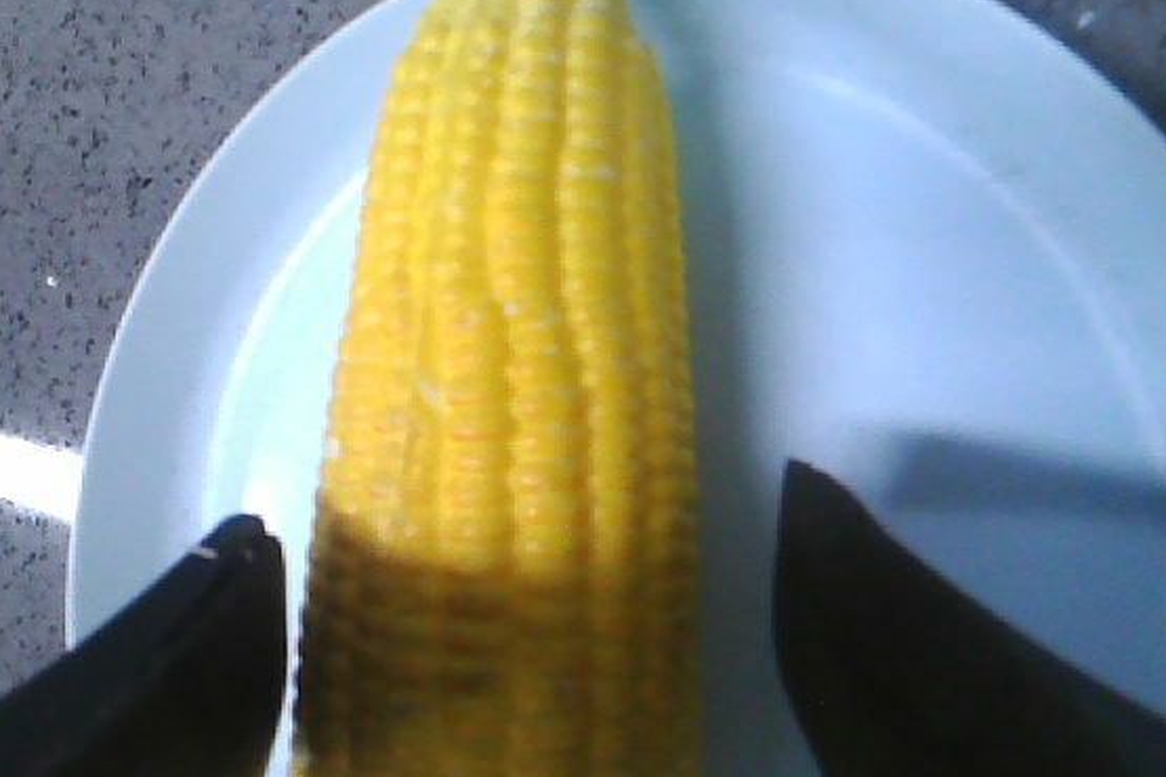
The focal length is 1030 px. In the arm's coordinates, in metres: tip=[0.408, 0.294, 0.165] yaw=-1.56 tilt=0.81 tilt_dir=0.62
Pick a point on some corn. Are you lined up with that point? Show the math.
Corn: at (501, 670)
Going straight down, the gripper lands at: (541, 582)
Offset right in the picture ≈ 0.000 m
Offset up in the picture ≈ -0.008 m
Picture right, in the arm's axes = (cos(yaw), sin(yaw)) = (cos(-1.56), sin(-1.56)) = (0.011, -1.000)
Picture up, in the arm's axes = (-sin(yaw), cos(yaw)) = (1.000, 0.011)
Move = offset right · picture right + offset up · picture up = 0.000 · (0.011, -1.000) + (-0.008) · (1.000, 0.011) = (-0.008, 0.000) m
New position = tip + move = (0.408, 0.294) + (-0.008, 0.000) = (0.400, 0.294) m
Distance to move = √((-0.008)² + 0.000²) = 0.008 m
Lined up (within 0.02 m)? 0.008 < 0.02, so yes
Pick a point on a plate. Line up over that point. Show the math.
Plate: at (938, 227)
Going straight down, the gripper lands at: (541, 582)
Offset right in the picture ≈ 0.041 m
Offset up in the picture ≈ 0.045 m
Picture right, in the arm's axes = (cos(yaw), sin(yaw)) = (cos(-1.56), sin(-1.56)) = (0.011, -1.000)
Picture up, in the arm's axes = (-sin(yaw), cos(yaw)) = (1.000, 0.011)
Move = offset right · picture right + offset up · picture up = 0.041 · (0.011, -1.000) + 0.045 · (1.000, 0.011) = (0.045, -0.041) m
New position = tip + move = (0.408, 0.294) + (0.045, -0.041) = (0.453, 0.253) m
Distance to move = √(0.045² + (-0.041)²) = 0.061 m
Lined up already (within 0.02 m)? 0.061 ≥ 0.02, so no
